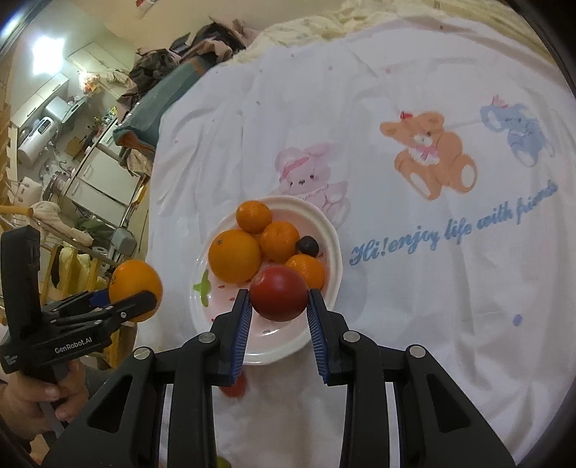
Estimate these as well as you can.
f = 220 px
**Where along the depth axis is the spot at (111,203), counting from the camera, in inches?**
75 inches

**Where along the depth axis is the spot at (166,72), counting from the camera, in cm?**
55 centimetres

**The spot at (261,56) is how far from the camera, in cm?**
52 centimetres

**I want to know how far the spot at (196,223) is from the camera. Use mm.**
341 millimetres

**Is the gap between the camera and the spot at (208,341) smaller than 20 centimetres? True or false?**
true

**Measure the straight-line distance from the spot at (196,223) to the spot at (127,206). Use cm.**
239 centimetres

